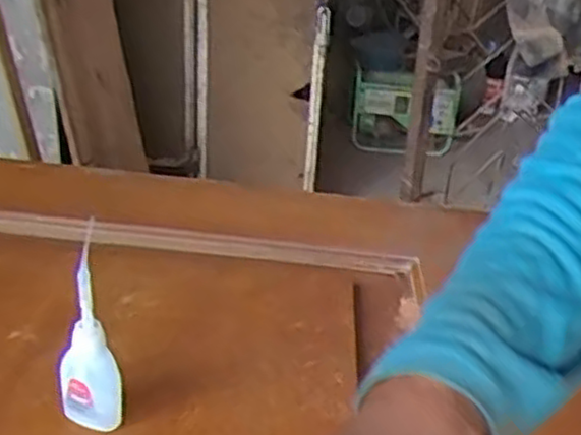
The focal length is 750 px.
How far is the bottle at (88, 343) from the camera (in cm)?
40.7
